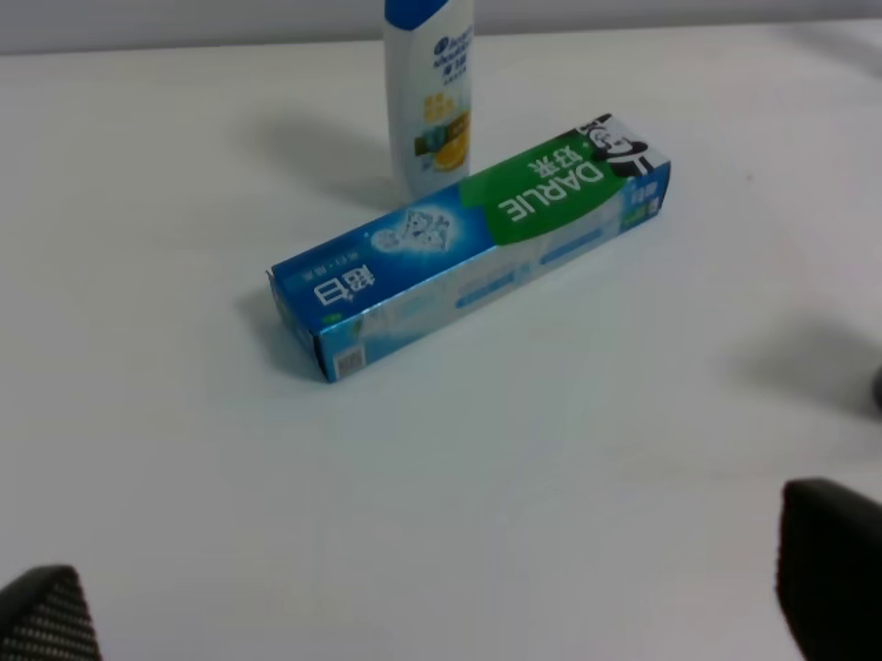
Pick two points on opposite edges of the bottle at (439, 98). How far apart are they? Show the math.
Physical size ≈ 4.7 cm
Edges: (386, 98), (470, 98)
Size in the image = 470 − 386 = 84 px
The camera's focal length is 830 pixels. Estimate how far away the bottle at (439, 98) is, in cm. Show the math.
Depth = focal length × physical size / size in the image = 830 × 4.7 / 84 = 46.4 cm
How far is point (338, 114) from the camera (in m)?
0.594
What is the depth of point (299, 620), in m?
0.368
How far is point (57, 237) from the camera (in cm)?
51.0
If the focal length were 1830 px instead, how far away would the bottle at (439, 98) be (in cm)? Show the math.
Depth = focal length × physical size / size in the image = 1830 × 4.7 / 84 = 102.4 cm
